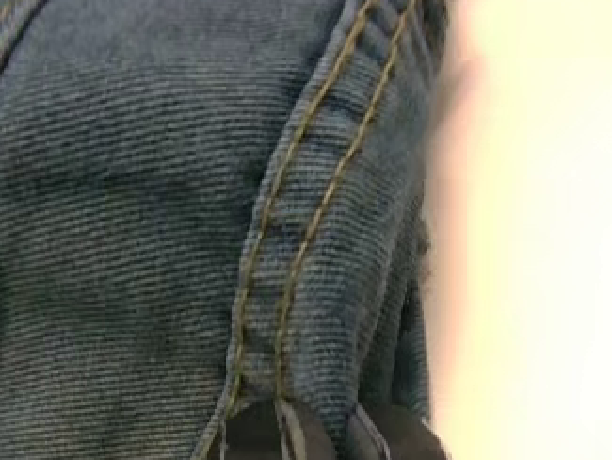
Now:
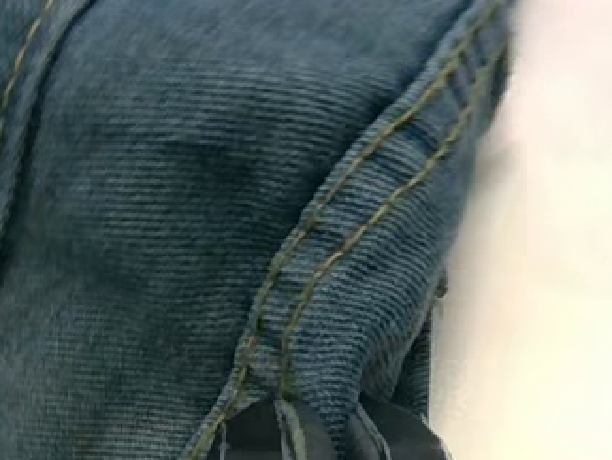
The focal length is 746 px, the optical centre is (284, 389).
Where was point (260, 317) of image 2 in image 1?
moved
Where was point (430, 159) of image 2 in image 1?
moved
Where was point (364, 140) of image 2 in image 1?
moved
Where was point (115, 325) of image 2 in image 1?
moved
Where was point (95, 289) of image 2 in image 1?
moved
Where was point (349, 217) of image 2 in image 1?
moved
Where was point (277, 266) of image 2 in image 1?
moved
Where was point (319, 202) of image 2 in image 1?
moved
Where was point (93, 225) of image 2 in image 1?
moved
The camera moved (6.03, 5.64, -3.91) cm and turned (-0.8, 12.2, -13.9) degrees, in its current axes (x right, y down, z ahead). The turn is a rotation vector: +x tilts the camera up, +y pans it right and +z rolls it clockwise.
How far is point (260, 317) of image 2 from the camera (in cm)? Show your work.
Same point in image 1: it moved, so can't triangulate
Depth by eye: about 9.2 cm
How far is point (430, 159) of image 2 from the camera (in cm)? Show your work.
Same point in image 1: it moved, so can't triangulate
Depth by eye: about 10.0 cm
